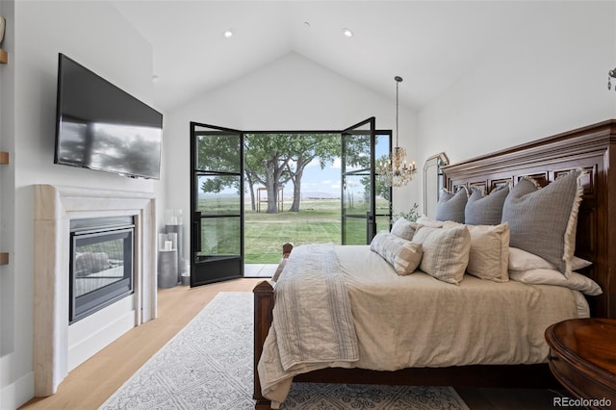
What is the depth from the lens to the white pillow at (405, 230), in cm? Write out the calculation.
Opposite edges: (393, 223), (415, 233)
Actual span across the line of sight ≈ 21.4 cm
Apparent span = √((415 − 393)² + (233 − 223)²) = 24 px
Focal length ≈ 300 px
Depth = focal length × actual span / apparent span = 300 × 21.4 / 24 = 267.5 cm
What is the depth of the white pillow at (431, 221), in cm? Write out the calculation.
Opposite edges: (415, 221), (443, 223)
Actual span across the line of sight ≈ 24.8 cm
Apparent span = √((443 − 415)² + (223 − 221)²) = 28 px
Depth = focal length × actual span / apparent span = 300 × 24.8 / 28 = 265.7 cm
